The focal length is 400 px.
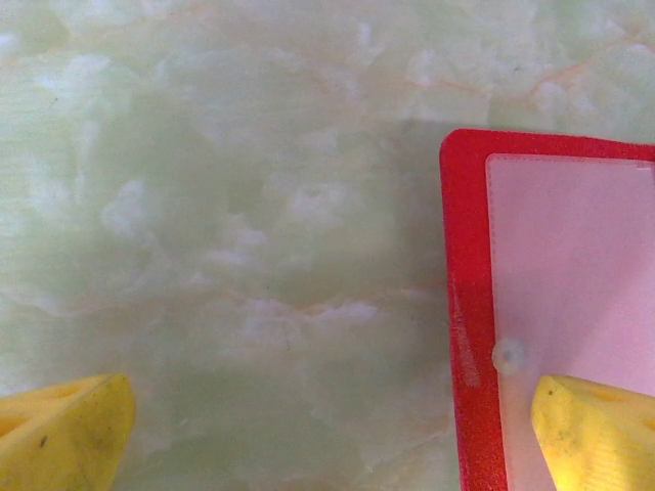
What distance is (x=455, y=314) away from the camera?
105 millimetres

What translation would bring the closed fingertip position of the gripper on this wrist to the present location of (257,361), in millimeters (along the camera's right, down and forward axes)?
(-19, 0, 8)

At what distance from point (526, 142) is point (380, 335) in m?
0.069

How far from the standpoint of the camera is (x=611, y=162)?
11.7cm

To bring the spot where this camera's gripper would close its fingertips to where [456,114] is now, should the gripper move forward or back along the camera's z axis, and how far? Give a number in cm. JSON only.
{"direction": "forward", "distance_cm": 2.3}

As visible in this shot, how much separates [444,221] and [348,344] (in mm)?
42

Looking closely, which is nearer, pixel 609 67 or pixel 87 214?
pixel 87 214

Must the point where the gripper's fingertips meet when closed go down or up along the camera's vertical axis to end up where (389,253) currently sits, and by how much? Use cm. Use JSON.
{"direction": "up", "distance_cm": 2.8}

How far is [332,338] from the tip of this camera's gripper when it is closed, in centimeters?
1.2

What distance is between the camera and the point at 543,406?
9.0cm

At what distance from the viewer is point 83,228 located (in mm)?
104

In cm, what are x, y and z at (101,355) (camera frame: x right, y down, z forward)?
(-5.6, 2.8, 10.0)

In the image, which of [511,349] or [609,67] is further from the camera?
[609,67]

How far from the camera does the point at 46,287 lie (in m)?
0.101

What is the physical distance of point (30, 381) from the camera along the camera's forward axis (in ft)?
0.320

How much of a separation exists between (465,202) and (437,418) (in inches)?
2.29

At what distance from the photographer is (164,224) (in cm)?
10.6

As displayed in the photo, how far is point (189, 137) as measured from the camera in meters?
0.110

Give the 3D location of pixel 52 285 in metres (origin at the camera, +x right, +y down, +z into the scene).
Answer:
(-0.070, 0.010, 0.101)

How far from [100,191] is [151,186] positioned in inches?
0.52

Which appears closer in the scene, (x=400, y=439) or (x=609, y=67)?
(x=400, y=439)

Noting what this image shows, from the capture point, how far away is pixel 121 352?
10.0 centimetres

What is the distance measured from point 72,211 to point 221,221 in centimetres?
3.9

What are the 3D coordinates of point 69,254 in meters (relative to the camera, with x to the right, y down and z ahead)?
(-0.066, 0.002, 0.102)

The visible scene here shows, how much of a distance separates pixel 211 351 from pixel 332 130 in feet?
0.223
